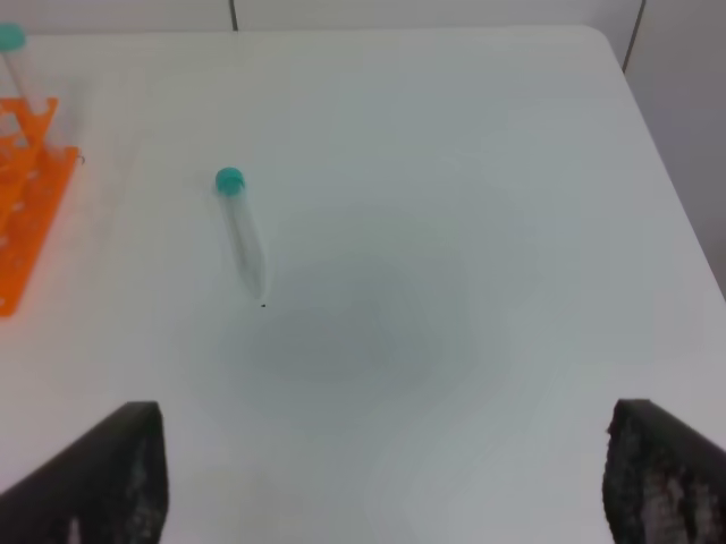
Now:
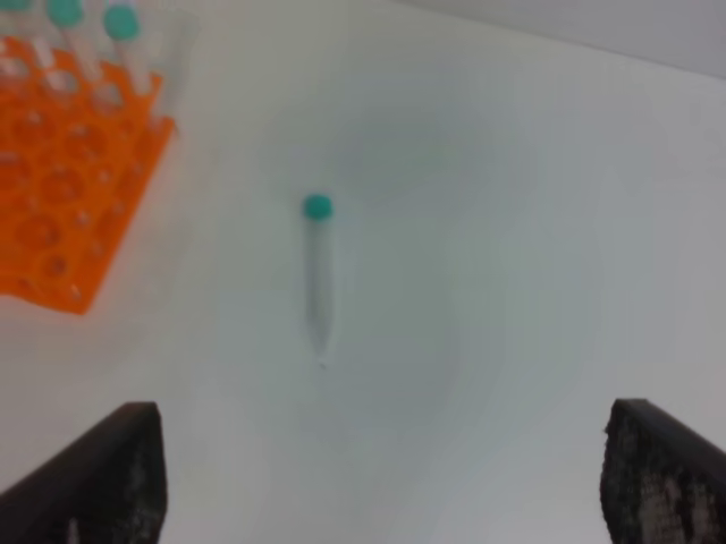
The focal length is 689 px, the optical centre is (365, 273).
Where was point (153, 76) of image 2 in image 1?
[49, 100]
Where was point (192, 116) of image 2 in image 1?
[95, 146]
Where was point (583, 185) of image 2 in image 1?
[472, 121]
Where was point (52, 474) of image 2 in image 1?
on the gripper
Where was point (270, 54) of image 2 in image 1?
[160, 88]
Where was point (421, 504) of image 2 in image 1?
[400, 402]
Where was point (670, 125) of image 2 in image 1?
[533, 64]
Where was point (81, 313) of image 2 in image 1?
[11, 319]
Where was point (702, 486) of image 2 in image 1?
on the gripper
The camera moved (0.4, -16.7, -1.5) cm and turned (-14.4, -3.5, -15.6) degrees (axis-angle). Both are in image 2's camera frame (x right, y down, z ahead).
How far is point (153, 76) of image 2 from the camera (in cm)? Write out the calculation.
Same point in image 1: (49, 100)
Lens distortion: small
Corrected for the turn = (49, 100) rotated by (14.4, 3.5, 15.6) degrees = (152, -176)
Shift in y = -176 − 76 = -252 px
Pixels from centre = -176 − 273 = -449 px
Depth = (focal length × move down − pixels from centre × move ahead) / shift = (689 × (-16.7) − (-449) × (-1.5)) / (-252) = (-11506.3 − 673.5) / (-252) = -12179.8 / (-252) = 48.3 cm
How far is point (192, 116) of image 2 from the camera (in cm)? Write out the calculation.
Same point in image 1: (95, 146)
Lens distortion: small
Corrected for the turn = (95, 146) rotated by (14.4, 3.5, 15.6) degrees = (190, -109)
Shift in y = -109 − 116 = -225 px
Pixels from centre = -109 − 273 = -382 px
Depth = (focal length × move down − pixels from centre × move ahead) / shift = (689 × (-16.7) − (-382) × (-1.5)) / (-225) = (-11506.3 − 573) / (-225) = -12079.3 / (-225) = 53.7 cm
